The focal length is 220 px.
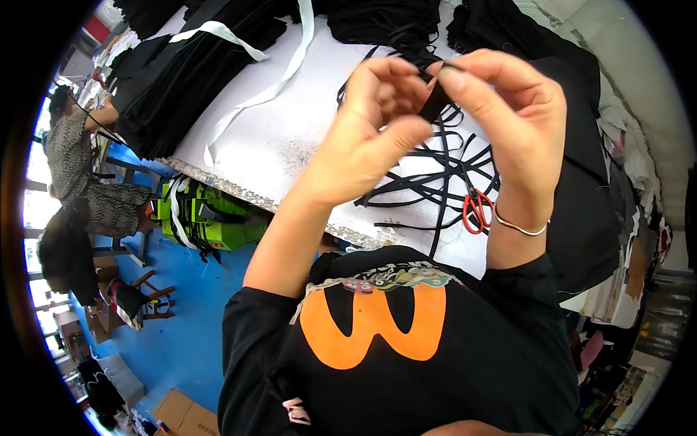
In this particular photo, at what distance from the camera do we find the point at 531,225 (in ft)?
0.54

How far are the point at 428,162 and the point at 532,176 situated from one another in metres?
0.44

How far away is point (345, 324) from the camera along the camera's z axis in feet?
0.62

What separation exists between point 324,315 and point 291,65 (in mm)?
655

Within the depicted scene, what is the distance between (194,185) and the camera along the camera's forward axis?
2.507ft

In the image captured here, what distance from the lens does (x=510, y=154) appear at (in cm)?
10.3

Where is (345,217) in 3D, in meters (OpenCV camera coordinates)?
(-0.045, -0.003, 0.507)

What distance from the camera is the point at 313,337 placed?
0.592 feet

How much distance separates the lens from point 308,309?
204 millimetres

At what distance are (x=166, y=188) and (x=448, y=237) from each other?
1.24m

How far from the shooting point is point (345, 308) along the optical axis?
0.20 m

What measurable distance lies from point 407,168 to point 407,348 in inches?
16.99

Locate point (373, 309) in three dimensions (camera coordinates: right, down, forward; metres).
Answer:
(0.008, 0.087, 0.202)

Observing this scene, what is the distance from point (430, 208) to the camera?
0.53 meters

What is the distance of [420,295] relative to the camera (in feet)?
0.70

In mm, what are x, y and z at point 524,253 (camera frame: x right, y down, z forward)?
(191, 42, 216)
